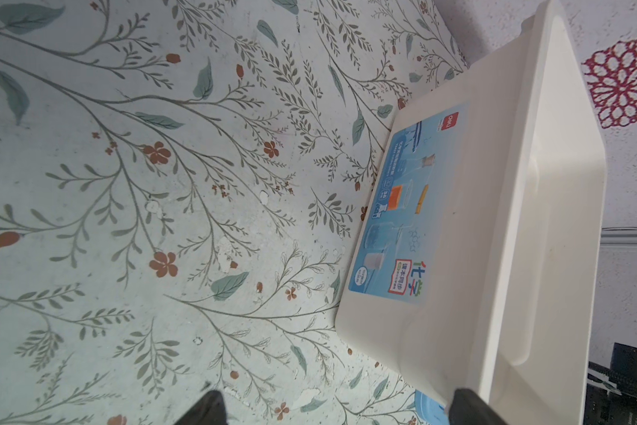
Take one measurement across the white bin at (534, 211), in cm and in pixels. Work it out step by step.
True span ≈ 26.6 cm
Edge pixels: (367, 210), (600, 233)
Apparent span = √((600 − 367)² + (233 − 210)²) = 234 px
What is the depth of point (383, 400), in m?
0.358
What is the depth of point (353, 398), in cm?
32.8
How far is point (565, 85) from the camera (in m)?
0.287
